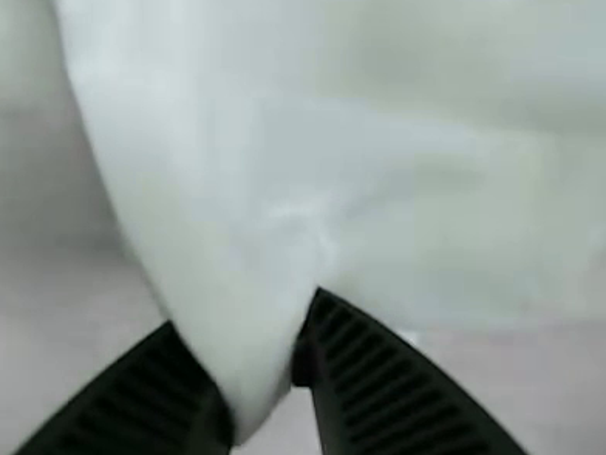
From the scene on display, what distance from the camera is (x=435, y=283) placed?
144mm

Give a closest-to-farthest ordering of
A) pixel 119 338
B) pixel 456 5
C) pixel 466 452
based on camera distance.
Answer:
pixel 466 452, pixel 456 5, pixel 119 338

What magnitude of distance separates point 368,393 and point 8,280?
85 millimetres

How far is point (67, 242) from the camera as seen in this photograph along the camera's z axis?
0.468ft

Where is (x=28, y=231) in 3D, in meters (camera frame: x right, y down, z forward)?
(-0.055, 0.001, 0.140)

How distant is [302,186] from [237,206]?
0.01 metres

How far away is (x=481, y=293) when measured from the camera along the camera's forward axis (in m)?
0.15

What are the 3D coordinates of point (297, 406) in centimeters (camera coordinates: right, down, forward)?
(-0.1, 4.3, 17.2)

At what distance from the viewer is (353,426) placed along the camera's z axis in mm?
96

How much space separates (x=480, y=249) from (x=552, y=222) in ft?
0.05

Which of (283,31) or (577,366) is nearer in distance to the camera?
(283,31)

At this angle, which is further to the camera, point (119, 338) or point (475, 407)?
point (119, 338)

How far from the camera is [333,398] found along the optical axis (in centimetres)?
10.2

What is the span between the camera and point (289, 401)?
6.75 inches

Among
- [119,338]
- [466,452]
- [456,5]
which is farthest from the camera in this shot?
[119,338]

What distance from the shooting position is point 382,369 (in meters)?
0.11

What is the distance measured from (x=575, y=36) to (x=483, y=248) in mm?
45

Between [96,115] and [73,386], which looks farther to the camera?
[73,386]

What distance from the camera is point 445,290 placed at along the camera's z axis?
5.72 inches

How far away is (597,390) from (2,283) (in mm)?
140

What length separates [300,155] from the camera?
0.13 metres

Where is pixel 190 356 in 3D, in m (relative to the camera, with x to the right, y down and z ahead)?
(-0.018, 0.020, 0.111)

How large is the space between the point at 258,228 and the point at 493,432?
0.06m
